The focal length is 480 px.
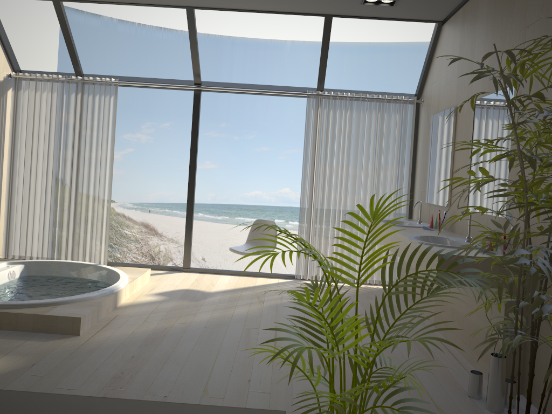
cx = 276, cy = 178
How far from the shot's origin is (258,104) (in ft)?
51.3

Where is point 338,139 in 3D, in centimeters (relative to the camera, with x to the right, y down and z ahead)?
(69, -42, 523)

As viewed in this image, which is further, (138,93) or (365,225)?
(138,93)

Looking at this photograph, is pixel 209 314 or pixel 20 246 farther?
pixel 20 246

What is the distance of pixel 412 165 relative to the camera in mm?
5306

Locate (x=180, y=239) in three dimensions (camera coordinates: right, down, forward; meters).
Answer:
(-3.07, 1.96, 15.40)

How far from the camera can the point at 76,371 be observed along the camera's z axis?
267 cm

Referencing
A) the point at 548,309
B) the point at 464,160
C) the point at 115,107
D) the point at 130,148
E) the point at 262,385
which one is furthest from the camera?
the point at 130,148

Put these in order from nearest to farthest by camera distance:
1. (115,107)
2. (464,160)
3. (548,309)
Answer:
(548,309) → (464,160) → (115,107)

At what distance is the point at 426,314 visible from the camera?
163 inches

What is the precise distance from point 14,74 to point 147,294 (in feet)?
9.74

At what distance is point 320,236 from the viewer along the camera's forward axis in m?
5.25

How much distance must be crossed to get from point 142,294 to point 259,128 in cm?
1163

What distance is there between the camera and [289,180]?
1560 cm

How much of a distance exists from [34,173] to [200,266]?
34.9 feet

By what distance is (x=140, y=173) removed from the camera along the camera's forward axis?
49.0ft

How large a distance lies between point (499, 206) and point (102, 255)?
4.07 m

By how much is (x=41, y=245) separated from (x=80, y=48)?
10.2 meters

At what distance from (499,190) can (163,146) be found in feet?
46.4

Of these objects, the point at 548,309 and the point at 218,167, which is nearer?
the point at 548,309

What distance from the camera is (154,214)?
1514cm

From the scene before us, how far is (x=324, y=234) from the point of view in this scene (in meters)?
5.27

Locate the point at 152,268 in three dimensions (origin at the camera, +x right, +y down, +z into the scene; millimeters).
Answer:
(-1388, 1012, 5377)
